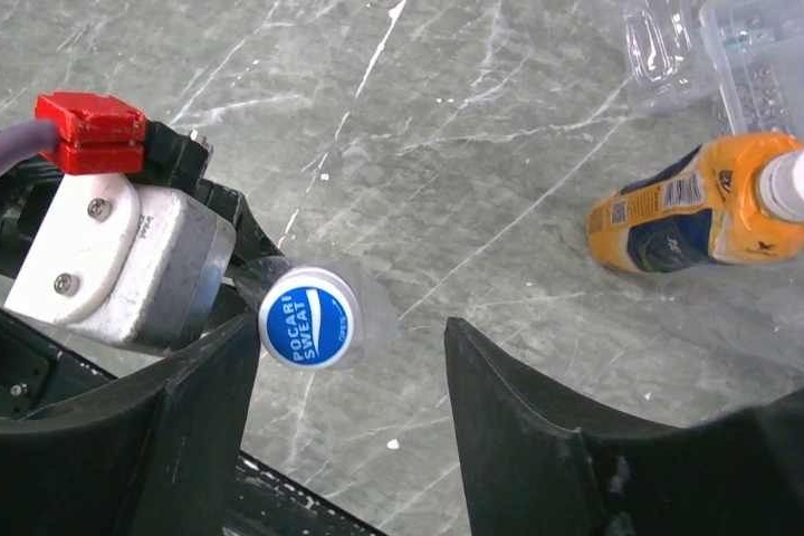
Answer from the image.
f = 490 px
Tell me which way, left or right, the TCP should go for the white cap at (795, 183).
right
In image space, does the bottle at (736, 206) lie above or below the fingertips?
above
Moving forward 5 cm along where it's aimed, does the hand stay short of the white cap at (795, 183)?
yes
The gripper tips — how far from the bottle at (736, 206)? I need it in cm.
19.9 cm
